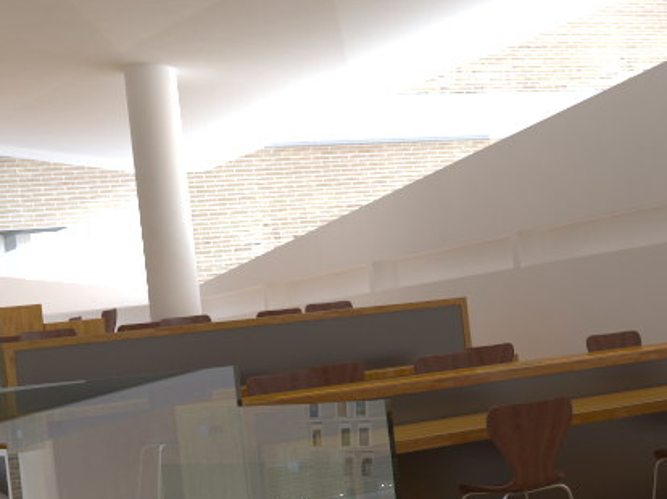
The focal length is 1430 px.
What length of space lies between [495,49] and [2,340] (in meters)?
4.19

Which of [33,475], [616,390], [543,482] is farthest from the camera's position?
[33,475]

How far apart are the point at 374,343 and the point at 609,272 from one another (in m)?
1.66

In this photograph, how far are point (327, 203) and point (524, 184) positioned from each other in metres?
3.30

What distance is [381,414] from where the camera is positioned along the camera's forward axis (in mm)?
4937

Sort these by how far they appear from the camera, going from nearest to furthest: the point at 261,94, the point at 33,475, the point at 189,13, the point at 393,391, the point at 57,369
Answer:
the point at 393,391, the point at 33,475, the point at 57,369, the point at 189,13, the point at 261,94

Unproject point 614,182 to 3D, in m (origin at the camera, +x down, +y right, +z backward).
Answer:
(-0.44, 1.86, -9.44)

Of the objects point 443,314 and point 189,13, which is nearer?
point 443,314

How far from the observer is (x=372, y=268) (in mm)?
12408

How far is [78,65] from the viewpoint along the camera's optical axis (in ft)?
39.3

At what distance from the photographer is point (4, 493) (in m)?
9.01

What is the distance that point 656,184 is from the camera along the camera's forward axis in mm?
9080

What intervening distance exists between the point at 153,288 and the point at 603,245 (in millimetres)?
3877

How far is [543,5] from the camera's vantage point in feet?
33.5

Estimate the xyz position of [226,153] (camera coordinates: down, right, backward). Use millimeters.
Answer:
(-1018, -1138, -15276)

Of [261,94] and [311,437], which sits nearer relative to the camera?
[311,437]

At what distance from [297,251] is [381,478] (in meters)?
8.76

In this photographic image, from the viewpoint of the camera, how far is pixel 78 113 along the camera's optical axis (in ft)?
45.6

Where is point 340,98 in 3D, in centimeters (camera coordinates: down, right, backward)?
(-136, 7, -1295)

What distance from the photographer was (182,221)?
11.9 meters

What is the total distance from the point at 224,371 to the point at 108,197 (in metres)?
10.7

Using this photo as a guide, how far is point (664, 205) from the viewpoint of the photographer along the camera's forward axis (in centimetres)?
935

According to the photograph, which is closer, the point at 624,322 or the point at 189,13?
the point at 624,322
